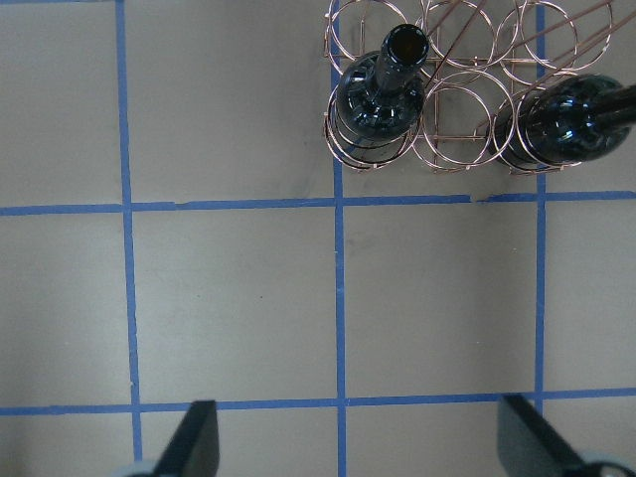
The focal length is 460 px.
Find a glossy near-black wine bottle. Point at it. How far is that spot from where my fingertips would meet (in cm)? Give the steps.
Where the fingertips would meet: at (355, 408), depth ~ 16.0 cm
Glossy near-black wine bottle: at (381, 88), depth ~ 33.0 cm
Forward = object depth - fingertip depth = 33.0 - 16.0 = 17.0 cm
Right of the fingertips ~ 3.0 cm
Down from the fingertips ~ -16.5 cm
Total distance = sqrt(forward**2 + right**2 + down**2) = sqrt(17.0**2 + 3.0**2 + (-16.5)**2) = 23.9 cm
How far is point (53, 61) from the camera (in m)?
0.517
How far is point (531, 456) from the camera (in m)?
0.121
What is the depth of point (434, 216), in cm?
53.6
